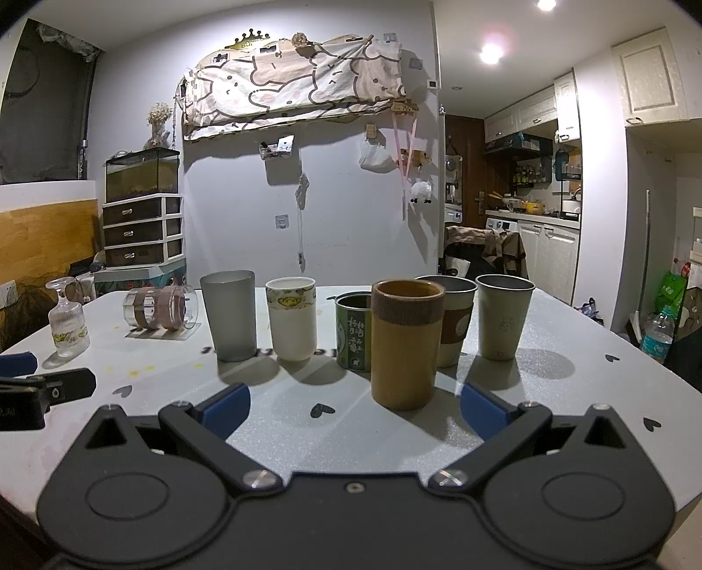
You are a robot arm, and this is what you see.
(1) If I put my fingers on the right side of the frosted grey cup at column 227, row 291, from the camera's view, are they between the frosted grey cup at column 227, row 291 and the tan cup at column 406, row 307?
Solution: yes
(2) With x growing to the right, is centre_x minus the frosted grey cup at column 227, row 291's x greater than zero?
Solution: yes
